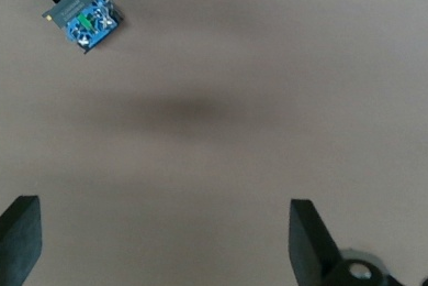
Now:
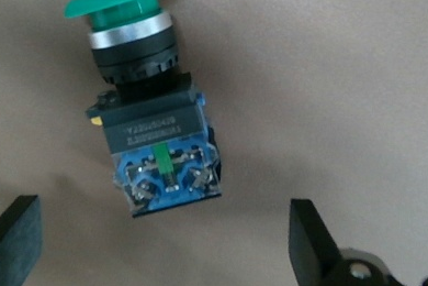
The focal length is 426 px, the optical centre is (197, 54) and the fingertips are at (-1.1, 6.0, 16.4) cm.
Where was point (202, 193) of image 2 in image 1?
[108, 29]
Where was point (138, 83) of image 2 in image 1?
out of view
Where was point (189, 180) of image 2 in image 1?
[100, 26]
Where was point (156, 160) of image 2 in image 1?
[81, 23]
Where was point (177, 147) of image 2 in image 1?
[87, 13]
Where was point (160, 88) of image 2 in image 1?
out of view
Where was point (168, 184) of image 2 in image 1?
[92, 32]
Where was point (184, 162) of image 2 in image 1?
[94, 19]
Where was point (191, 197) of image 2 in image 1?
[105, 33]
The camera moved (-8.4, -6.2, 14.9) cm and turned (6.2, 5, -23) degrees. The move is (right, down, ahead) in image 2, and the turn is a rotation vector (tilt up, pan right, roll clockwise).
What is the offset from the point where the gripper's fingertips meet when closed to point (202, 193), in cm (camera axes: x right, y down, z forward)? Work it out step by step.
Match in image 1: (108, 29)
Lens distortion: small
Without the rotation = (108, 29) rotated by (-6.2, -5, 23) degrees = (78, 33)
Parallax in y = 33 - 193 = -160 px
Pixels from centre = 33 - 54 = -21 px
Depth = (focal length · move down - pixels from centre · move ahead) / parallax = (426 · (-6.2) - (-21) · 14.9) / (-160) = (-2641.2 - (-312.9)) / (-160) = -2328.3 / (-160) = 14.6 cm
Right of the camera = (x - centre x) · depth / focal length = (202 - 197) · 14.6 / 426 = 0.2 cm
Down from the camera = (y - centre y) · depth / focal length = (193 - 54) · 14.6 / 426 = 4.8 cm
Offset = (right, down, depth) - fingertips = (0.2, 4.8, 14.6) - (-1.1, 6.0, 16.4) = (1.3, -1.2, -1.8) cm
Between the fingers? maybe
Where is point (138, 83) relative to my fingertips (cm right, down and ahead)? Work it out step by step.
Match in image 1: out of view, so can't triangulate
Depth ≈ 14.5 cm
Right of the camera = (x - centre x) · depth / focal length = (138 - 197) · 14.5 / 426 = -2.0 cm
Down from the camera = (y - centre y) · depth / focal length = (83 - 54) · 14.5 / 426 = 1.0 cm
Offset = (right, down, depth) - fingertips = (-2.0, 1.0, 14.5) - (-1.1, 6.0, 16.4) = (-0.9, -5.0, -1.9) cm
Between the fingers? no
